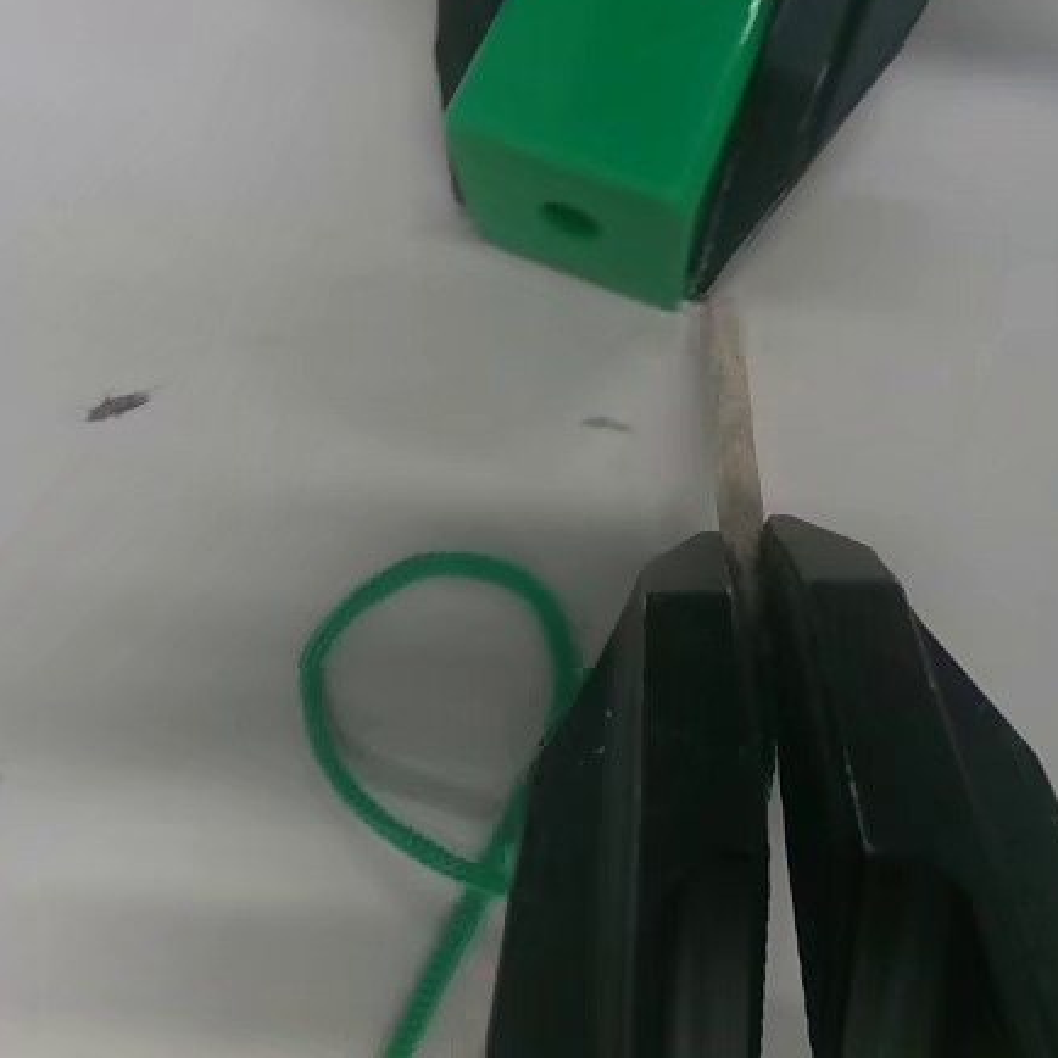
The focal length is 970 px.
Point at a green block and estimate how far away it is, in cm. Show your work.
Pixel: (593, 108)
Opposite edges: (474, 63), (720, 151)
Size in pixels = sqrt((720 - 474)^2 + (151 - 63)^2) = 261 px
Real size ≈ 2.9 cm
Distance = focal length * real size / size in pixels = 970 * 2.9 / 261 = 10.8 cm
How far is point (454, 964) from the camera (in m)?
0.107
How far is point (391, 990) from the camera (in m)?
0.107
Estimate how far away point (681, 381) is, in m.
0.127
